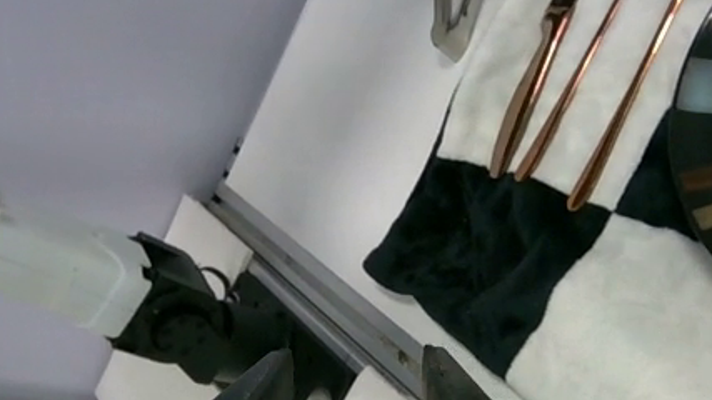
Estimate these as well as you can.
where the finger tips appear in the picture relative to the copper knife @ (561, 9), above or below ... below
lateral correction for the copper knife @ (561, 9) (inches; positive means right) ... +5
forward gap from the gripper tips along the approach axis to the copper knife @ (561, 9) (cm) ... 31
